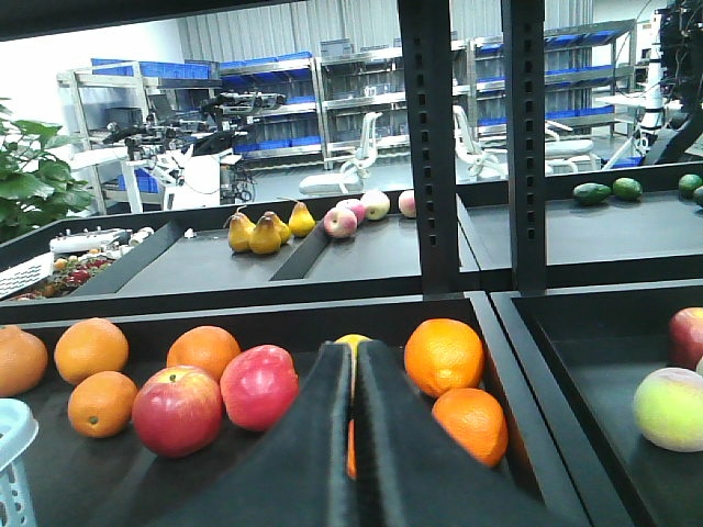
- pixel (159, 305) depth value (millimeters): 916
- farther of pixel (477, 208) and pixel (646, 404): pixel (477, 208)
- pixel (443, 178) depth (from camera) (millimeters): 746
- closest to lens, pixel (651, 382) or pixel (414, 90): pixel (651, 382)
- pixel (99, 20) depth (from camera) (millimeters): 833
